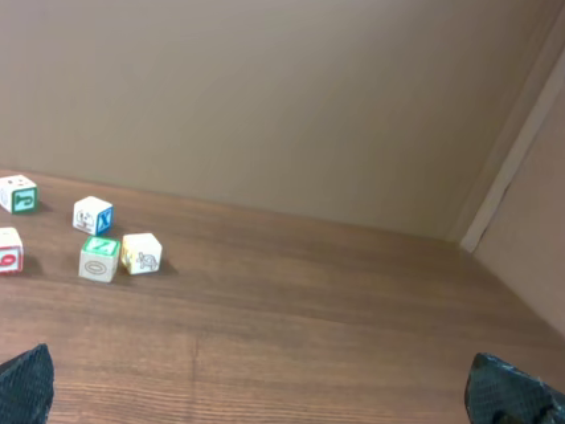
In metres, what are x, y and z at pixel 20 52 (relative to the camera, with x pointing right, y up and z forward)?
(-0.319, 0.195, 0.505)

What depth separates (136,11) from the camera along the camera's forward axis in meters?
0.51

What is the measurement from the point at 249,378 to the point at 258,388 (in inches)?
0.48

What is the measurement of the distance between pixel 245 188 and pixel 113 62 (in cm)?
24.8

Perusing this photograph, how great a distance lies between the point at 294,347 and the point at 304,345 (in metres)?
0.01

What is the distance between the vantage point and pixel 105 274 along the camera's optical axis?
39.9 cm

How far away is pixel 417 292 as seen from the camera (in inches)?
22.12

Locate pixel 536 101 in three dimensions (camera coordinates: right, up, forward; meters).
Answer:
(0.390, 0.170, 0.677)

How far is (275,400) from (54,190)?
39.2 centimetres

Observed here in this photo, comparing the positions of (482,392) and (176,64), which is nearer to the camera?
(482,392)

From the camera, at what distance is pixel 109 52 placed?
1.727 ft

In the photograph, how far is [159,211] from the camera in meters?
0.56

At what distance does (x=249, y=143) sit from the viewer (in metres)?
0.61

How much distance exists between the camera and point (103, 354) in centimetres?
32.3

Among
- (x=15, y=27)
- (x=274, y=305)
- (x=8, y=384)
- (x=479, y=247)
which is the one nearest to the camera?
(x=8, y=384)

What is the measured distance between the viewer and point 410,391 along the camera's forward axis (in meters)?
0.39

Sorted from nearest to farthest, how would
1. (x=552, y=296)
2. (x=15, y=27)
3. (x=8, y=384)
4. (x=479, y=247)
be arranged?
(x=8, y=384) < (x=15, y=27) < (x=552, y=296) < (x=479, y=247)

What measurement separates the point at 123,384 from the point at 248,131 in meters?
0.39

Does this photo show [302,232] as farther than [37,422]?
Yes

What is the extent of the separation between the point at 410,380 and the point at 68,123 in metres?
0.51

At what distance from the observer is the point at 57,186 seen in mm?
548

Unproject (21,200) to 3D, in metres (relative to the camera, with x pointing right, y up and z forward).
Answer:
(-0.293, 0.013, 0.466)

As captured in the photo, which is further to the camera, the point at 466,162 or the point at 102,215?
the point at 466,162
